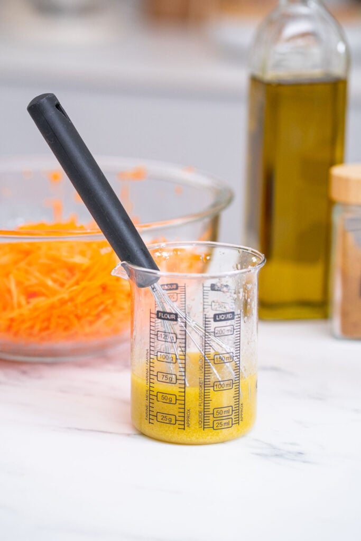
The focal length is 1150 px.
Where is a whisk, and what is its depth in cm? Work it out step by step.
Location: (109, 210)
Edge pixels: (36, 97), (213, 367)
Size in the image = √((213 - 36)² + (367 - 97)²) = 323 px
Physical size ≈ 17.8 cm
Depth = focal length × physical size / size in the image = 1150 × 17.8 / 323 = 63.4 cm
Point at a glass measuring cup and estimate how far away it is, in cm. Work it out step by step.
Location: (195, 342)
Edge pixels: (190, 443), (200, 242)
Size in the image = √((200 - 190)² + (443 - 242)²) = 201 px
Physical size ≈ 11.0 cm
Depth = focal length × physical size / size in the image = 1150 × 11.0 / 201 = 62.9 cm
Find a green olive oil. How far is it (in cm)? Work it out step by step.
Location: (293, 188)
Edge pixels: (288, 317), (296, 80)
Size in the image = √((296 - 288)² + (317 - 80)²) = 237 px
Physical size ≈ 16.7 cm
Depth = focal length × physical size / size in the image = 1150 × 16.7 / 237 = 81.0 cm
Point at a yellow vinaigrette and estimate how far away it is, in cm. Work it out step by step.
Location: (194, 410)
Edge pixels: (132, 411), (255, 410)
Size in the image = √((255 - 132)² + (411 - 410)²) = 123 px
Physical size ≈ 6.7 cm
Depth = focal length × physical size / size in the image = 1150 × 6.7 / 123 = 62.6 cm
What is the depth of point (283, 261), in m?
0.823
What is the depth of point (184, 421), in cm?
62.1
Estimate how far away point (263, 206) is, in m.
0.816
